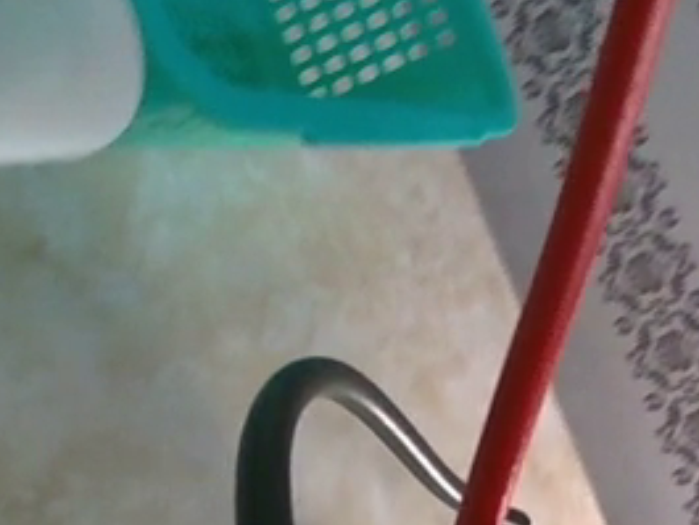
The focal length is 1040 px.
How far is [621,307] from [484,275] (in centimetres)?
12.8

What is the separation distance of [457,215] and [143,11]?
0.398 metres

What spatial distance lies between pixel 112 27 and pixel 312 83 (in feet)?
0.857

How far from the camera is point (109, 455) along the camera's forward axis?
0.356 meters

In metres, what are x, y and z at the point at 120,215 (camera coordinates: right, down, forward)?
(-0.083, -0.016, 0.407)

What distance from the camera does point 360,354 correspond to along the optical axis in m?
0.508

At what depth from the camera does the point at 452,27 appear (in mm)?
502

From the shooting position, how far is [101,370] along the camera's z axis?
37.0 cm

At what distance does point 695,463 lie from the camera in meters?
0.715

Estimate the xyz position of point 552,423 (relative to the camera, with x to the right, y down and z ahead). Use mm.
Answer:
(134, 106, 671)

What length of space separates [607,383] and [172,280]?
41.8 centimetres

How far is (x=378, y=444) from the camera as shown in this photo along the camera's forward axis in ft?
1.610

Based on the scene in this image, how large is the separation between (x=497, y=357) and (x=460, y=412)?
77 millimetres

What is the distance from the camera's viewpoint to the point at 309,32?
524 millimetres

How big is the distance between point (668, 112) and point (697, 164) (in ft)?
0.133

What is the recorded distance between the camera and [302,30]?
52.6cm

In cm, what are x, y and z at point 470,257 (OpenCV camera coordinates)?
(7.7, -0.3, 65.8)

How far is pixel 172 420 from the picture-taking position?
1.271ft
